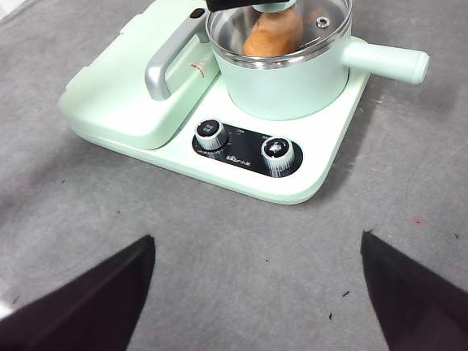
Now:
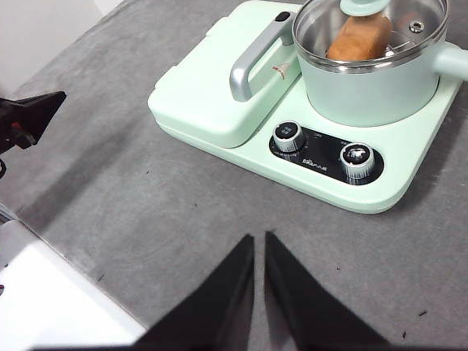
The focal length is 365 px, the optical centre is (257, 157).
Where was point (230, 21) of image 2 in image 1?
[144, 18]
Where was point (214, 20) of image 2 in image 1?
[129, 18]
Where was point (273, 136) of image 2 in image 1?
[195, 135]
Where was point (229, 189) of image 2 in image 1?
[154, 192]
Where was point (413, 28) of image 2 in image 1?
[319, 24]
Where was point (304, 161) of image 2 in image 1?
[227, 157]
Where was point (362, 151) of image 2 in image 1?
[282, 144]
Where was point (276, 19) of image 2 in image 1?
[191, 16]
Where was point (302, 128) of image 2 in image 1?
[224, 125]
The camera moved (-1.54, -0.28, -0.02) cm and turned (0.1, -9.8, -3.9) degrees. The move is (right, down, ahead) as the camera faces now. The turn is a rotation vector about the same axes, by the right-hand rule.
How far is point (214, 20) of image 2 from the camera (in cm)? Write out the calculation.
Same point in image 1: (129, 18)
Lens distortion: small
With the camera's turn undone = (129, 18) rotated by (-0.1, 9.8, 3.9) degrees = (205, 18)
Disparity in x = 205 - 214 = -9 px, too small to triangulate
Depth ≈ 75.8 cm
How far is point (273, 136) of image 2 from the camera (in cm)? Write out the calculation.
Same point in image 1: (195, 135)
Lens distortion: small
With the camera's turn undone = (195, 135) rotated by (-0.1, 9.8, 3.9) degrees = (260, 134)
Disparity in x = 260 - 273 = -13 px
Pixels from centre = 260 - 257 = 3 px
Depth = (focal length * move right - pixels from centre * move ahead) / disparity = (365 * (-1.54) - 3 * (-0.02)) / (-13) = (-562.1 - (-0.06)) / (-13) = -562.04 / (-13) = 43.2 cm
